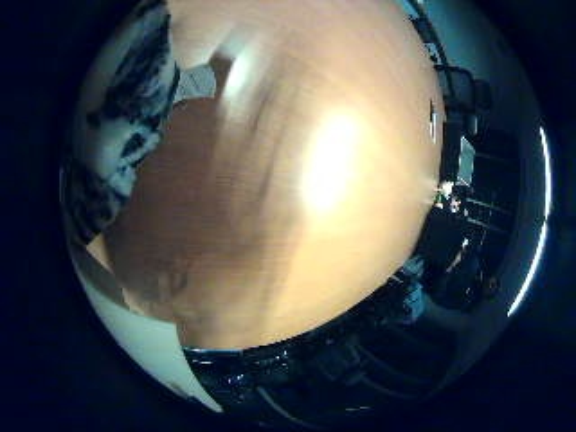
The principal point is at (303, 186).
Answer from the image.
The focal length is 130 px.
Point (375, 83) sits 14cm from the camera.
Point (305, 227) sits 13cm from the camera.
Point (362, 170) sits 16cm from the camera.
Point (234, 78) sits 7cm from the camera.
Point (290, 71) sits 9cm from the camera.
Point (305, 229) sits 13cm from the camera.
